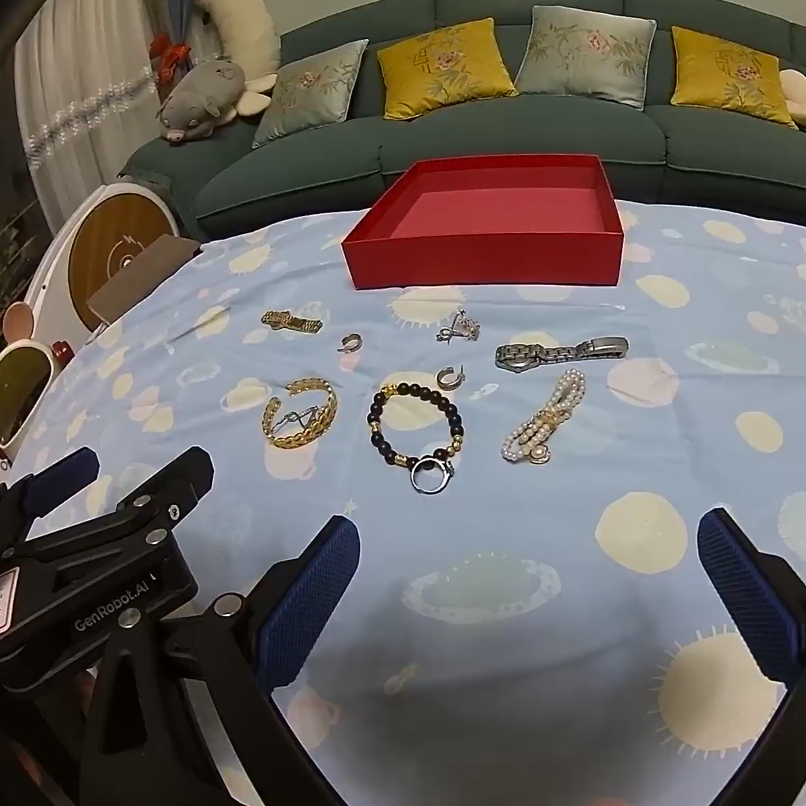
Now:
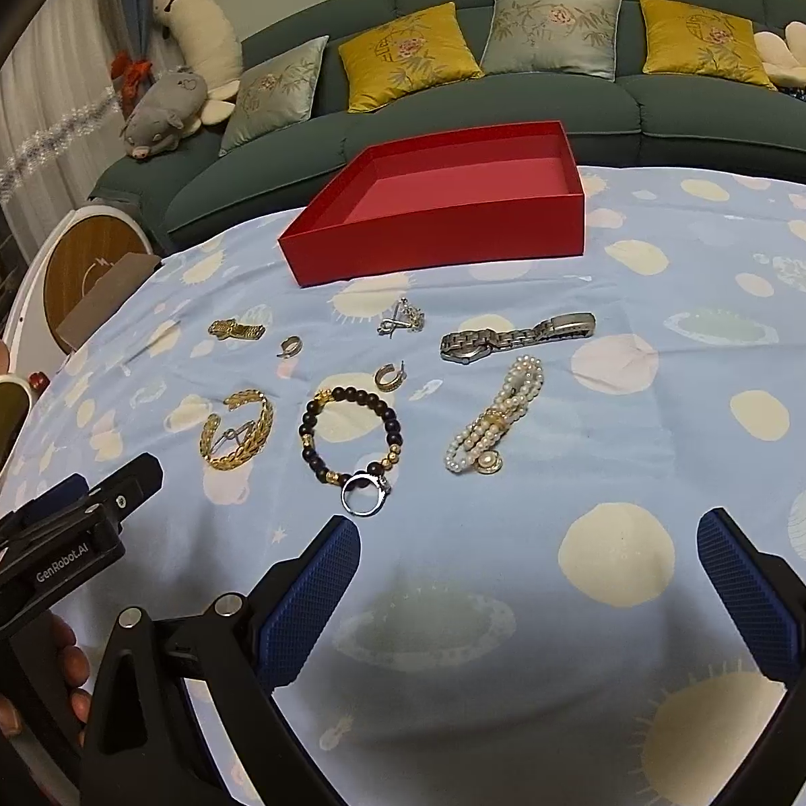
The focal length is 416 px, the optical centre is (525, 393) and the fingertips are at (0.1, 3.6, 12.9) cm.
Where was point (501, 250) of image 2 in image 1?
[546, 275]
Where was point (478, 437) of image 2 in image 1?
[532, 433]
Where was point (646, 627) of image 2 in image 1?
[664, 591]
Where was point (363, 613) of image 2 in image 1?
[429, 574]
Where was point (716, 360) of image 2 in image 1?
[726, 385]
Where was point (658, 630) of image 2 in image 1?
[673, 594]
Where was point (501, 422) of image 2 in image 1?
[551, 422]
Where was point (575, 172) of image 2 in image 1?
[613, 209]
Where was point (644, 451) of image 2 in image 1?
[665, 454]
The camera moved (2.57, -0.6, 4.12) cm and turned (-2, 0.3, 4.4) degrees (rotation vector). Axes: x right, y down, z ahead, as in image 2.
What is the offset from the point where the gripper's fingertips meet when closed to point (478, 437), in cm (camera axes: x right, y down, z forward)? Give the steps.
Match in image 1: (532, 433)
Lens distortion: small
Corrected for the turn = (532, 433) rotated by (2, -0.3, -4.4) degrees = (532, 418)
Shift in x = 532 - 478 = 54 px
Pixels from centre = 532 - 525 = 7 px
Depth = (focal length · move right - pixels from centre · move ahead) / shift = (416 · 2.57 - 7 · 4.12) / 54 = (1069.12 - 28.84) / 54 = 1040.28 / 54 = 19.3 cm
Right of the camera = (x - centre x) · depth / focal length = (478 - 525) · 19.3 / 416 = -2.2 cm
Down from the camera = (y - centre y) · depth / focal length = (437 - 393) · 19.3 / 416 = 2.0 cm
From the fingertips = (right, down, depth) - fingertips = (-2.2, 2.0, 19.3) - (0.1, 3.6, 12.9) = (-2.3, -1.6, 6.4) cm
Would the fingertips close on that exact spot? no
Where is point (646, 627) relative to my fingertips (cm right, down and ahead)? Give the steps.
Match in image 1: (664, 591)
Lens distortion: too large to triangulate
Depth ≈ 13.3 cm
Right of the camera ≈ 4.5 cm
Down from the camera ≈ 8.8 cm
From the fingertips = (right, down, depth) - fingertips = (4.5, 8.8, 13.3) - (0.1, 3.6, 12.9) = (4.4, 5.2, 0.4) cm
Would the fingertips close on that exact spot? no
